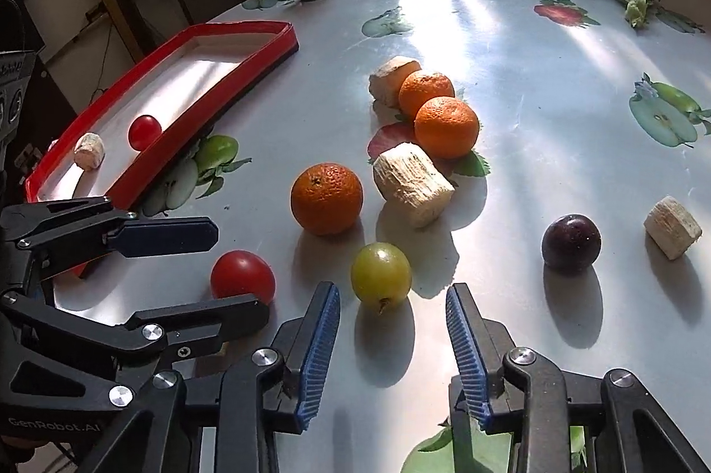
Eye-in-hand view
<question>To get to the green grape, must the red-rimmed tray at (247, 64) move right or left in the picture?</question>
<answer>right</answer>
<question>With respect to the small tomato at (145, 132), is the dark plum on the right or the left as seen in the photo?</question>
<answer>right</answer>
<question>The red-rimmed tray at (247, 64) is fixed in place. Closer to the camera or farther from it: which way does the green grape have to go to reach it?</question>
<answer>farther</answer>
